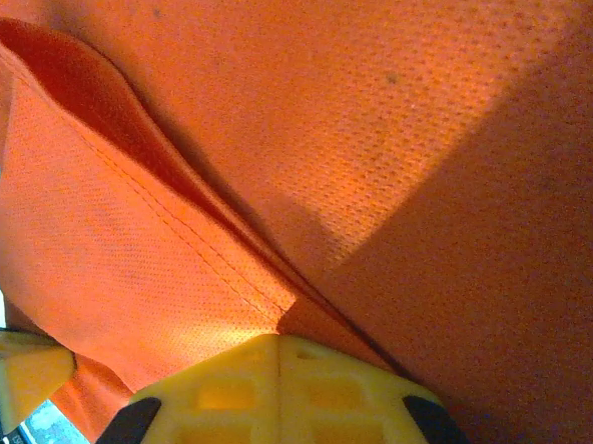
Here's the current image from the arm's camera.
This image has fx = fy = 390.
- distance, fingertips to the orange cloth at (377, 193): 47mm
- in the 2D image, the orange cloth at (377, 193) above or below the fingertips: above
